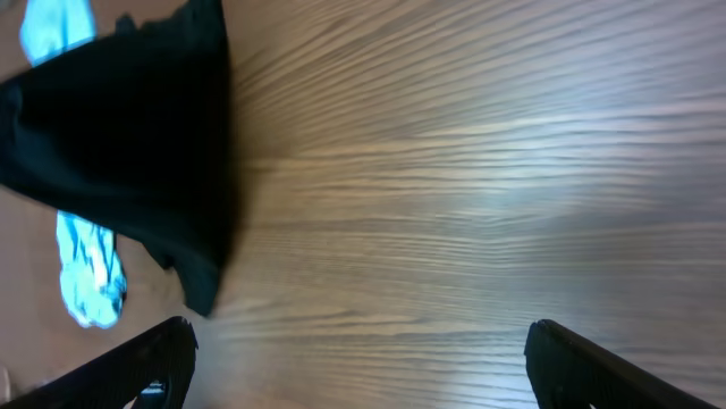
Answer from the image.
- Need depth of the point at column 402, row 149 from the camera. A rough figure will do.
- About 328 mm
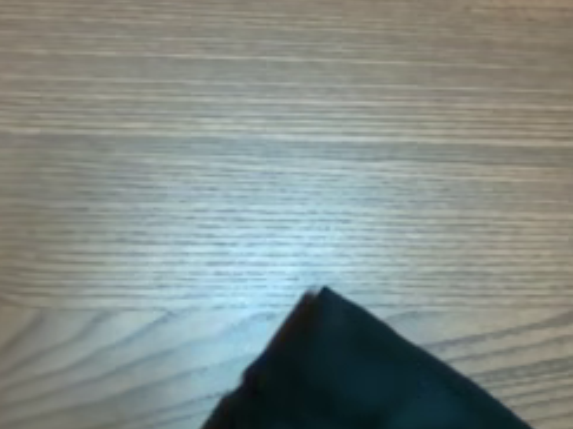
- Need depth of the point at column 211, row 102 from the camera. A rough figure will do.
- About 413 mm
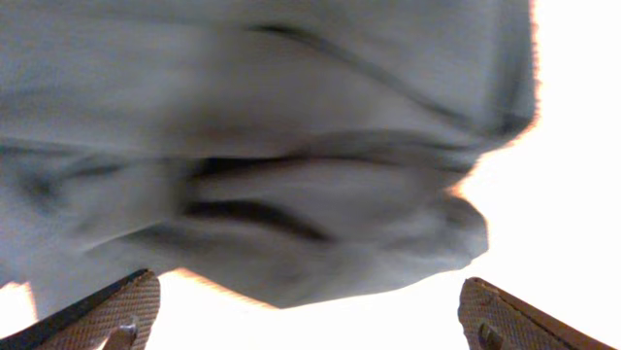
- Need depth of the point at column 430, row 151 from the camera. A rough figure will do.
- About 190 mm
